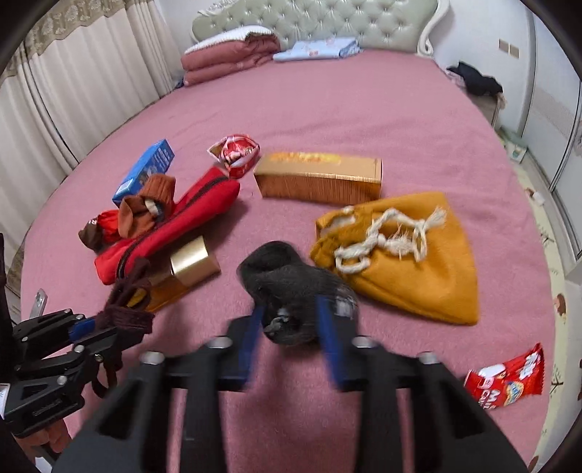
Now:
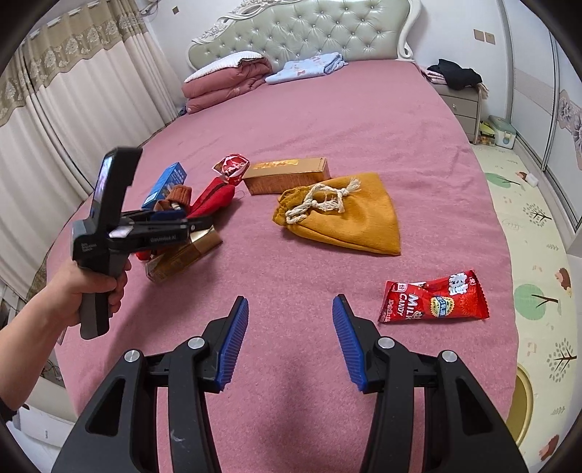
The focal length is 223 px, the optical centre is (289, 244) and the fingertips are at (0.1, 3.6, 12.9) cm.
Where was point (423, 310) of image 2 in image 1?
[498, 403]
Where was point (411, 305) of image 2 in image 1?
[491, 400]
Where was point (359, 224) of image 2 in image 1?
[441, 281]
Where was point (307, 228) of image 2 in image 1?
[370, 283]
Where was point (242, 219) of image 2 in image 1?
[249, 236]
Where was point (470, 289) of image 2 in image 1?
[535, 369]
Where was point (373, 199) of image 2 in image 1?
[451, 239]
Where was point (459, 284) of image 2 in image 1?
[529, 365]
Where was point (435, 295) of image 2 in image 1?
[509, 382]
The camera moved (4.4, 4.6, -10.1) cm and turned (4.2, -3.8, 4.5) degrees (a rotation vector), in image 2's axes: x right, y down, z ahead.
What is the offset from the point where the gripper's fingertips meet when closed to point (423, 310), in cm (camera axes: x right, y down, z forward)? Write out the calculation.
In image 1: (498, 403)
Lens distortion: too large to triangulate
Depth: about 14.9 cm
Right of the camera: about 10.7 cm
Down from the camera: about 5.3 cm
From the fingertips = (right, down, depth) - fingertips = (10.7, 5.3, 14.9) - (0.1, 3.6, 12.9) = (10.6, 1.7, 2.0) cm
Between the fingers? no
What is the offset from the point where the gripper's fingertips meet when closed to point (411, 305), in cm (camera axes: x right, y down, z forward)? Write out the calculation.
In image 1: (491, 400)
Lens distortion: too large to triangulate
Depth: about 15.3 cm
Right of the camera: about 9.7 cm
Down from the camera: about 4.8 cm
From the fingertips = (right, down, depth) - fingertips = (9.7, 4.8, 15.3) - (0.1, 3.6, 12.9) = (9.6, 1.2, 2.4) cm
Between the fingers? no
